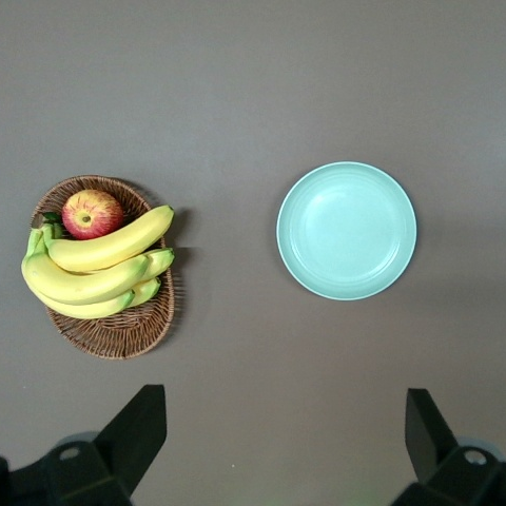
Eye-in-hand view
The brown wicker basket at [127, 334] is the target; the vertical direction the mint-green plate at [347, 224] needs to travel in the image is down.
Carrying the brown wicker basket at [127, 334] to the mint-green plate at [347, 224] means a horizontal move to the right in the frame.
